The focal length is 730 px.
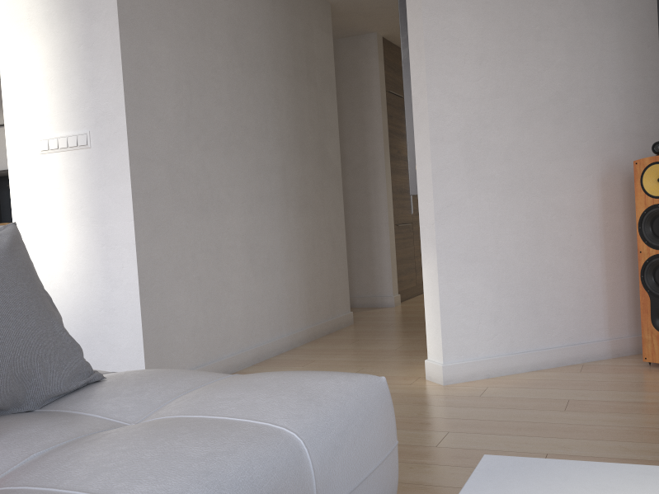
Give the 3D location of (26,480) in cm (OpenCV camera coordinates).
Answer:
(-48, 37, 116)

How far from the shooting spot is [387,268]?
6.71 metres

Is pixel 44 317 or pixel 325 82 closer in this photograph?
pixel 44 317

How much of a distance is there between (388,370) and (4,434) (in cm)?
266

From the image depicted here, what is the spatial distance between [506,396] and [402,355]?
3.87 feet

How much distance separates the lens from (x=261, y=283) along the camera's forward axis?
14.6ft

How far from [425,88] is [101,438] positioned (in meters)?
2.52

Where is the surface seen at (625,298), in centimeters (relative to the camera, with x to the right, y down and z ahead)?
(157, 27, 386)

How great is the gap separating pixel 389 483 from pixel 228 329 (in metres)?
2.43

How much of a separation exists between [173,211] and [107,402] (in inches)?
82.7

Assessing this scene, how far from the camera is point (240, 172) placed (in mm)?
4295

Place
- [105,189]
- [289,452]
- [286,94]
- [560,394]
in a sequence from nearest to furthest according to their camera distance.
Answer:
[289,452] → [560,394] → [105,189] → [286,94]

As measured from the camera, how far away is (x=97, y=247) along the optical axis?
11.4 feet

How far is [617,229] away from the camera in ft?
12.6

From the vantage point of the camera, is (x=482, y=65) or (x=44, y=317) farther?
(x=482, y=65)

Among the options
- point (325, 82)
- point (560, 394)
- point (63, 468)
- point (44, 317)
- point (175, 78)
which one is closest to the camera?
point (63, 468)

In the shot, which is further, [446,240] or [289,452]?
[446,240]

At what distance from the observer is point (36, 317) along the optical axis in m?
1.68

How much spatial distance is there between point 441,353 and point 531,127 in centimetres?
121

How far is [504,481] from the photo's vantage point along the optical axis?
952 mm

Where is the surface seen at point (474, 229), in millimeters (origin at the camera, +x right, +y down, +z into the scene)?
(699, -83, 3518)

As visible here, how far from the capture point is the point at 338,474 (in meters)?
1.48

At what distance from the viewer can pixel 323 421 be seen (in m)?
1.49
